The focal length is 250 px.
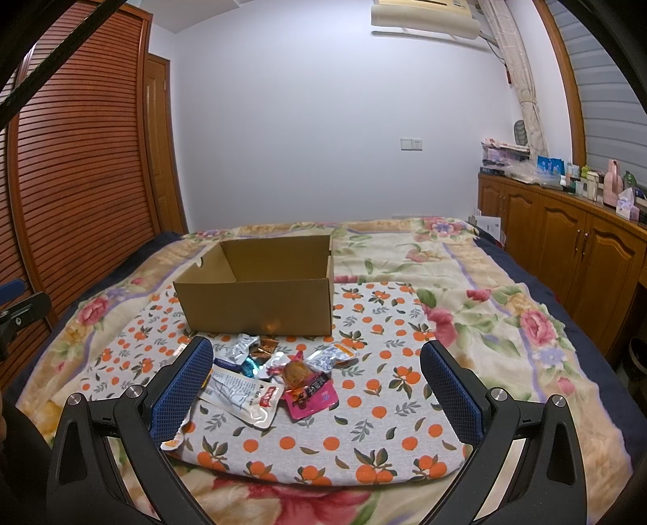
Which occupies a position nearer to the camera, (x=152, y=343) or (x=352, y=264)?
(x=152, y=343)

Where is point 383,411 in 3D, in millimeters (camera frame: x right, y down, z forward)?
(85, 209, 297)

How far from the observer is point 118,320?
486 mm

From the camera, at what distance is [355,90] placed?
1.567 m

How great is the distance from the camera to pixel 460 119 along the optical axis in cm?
155.1

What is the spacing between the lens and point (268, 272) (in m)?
0.667

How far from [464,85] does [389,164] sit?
3.325 ft

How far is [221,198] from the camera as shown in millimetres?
1978

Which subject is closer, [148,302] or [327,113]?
[148,302]

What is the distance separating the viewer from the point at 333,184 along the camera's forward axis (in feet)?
6.200

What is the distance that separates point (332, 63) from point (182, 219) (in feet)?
6.066

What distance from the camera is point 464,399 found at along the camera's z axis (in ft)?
0.222

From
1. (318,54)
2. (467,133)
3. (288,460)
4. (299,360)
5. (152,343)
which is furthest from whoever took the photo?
(467,133)

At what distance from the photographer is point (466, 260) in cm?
77.5

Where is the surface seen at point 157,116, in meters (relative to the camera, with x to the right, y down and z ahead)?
(-1.367, -1.234, 1.463)

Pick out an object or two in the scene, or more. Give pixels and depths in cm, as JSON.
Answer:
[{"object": "orange-print mat", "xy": [364, 404], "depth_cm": 31.2}, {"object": "pink packet", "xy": [308, 394], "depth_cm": 31.2}]

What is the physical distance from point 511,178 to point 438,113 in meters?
0.772

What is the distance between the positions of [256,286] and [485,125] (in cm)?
219.4
